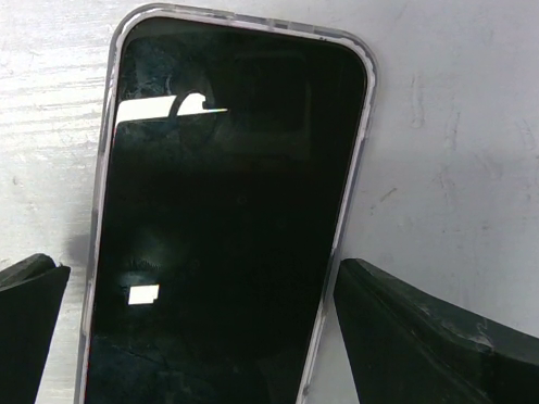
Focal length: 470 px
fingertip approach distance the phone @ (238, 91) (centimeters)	2.7
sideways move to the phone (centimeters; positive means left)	-1.2
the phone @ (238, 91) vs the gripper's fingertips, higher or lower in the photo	higher
